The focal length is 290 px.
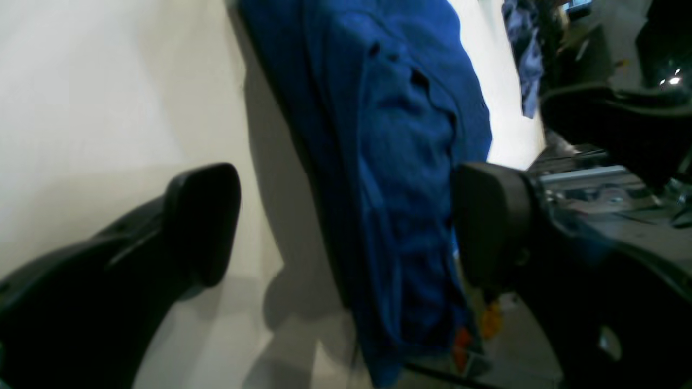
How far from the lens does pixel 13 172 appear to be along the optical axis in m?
0.072

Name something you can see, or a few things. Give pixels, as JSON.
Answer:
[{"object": "shirt", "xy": [378, 135]}]
